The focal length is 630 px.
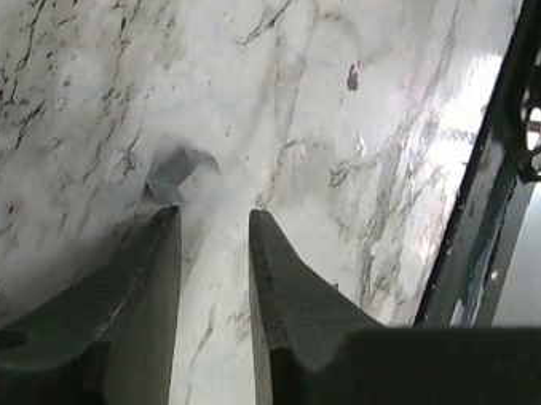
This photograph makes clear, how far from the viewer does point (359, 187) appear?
0.778ft

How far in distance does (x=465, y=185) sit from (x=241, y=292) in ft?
0.66

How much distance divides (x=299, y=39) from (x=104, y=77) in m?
0.07

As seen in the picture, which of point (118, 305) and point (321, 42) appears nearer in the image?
point (118, 305)

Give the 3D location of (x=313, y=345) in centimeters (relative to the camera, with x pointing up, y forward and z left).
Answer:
(-1.6, 7.4, -0.5)

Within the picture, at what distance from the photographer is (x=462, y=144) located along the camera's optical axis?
32.4 cm

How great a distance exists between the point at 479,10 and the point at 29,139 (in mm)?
256

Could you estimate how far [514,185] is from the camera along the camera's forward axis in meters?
0.41

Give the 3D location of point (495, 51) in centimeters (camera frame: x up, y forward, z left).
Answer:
(8.2, 33.9, -12.2)

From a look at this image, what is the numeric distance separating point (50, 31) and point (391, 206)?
0.18 meters

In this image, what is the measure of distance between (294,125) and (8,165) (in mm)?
97

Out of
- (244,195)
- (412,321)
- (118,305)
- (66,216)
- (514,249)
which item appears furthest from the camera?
(514,249)

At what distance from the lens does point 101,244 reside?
0.451 ft

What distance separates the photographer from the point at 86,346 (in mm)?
74

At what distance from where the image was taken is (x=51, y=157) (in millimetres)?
122

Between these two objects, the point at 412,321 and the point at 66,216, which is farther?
the point at 412,321

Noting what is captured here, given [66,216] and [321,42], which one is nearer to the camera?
[66,216]

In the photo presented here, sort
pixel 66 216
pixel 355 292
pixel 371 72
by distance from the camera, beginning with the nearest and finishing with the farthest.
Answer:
pixel 66 216 → pixel 371 72 → pixel 355 292

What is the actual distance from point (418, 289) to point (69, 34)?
0.780 ft

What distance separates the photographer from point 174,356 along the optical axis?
168mm

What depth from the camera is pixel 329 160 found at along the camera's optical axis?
0.702ft

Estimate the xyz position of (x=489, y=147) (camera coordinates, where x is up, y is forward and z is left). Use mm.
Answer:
(32, 363, -125)

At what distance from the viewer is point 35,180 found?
4.72 inches
